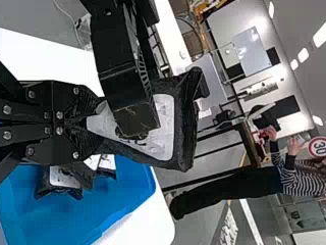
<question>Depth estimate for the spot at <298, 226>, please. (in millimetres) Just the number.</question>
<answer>6574</answer>
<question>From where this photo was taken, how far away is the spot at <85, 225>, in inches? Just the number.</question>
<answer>15.0</answer>
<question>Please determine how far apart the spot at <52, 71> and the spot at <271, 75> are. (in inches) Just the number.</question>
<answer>290.9</answer>
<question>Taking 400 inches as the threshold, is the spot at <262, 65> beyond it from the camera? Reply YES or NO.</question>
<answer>NO</answer>
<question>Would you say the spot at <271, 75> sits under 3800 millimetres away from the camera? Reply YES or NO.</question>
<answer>NO</answer>
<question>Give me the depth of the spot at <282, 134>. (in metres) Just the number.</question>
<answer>6.641</answer>
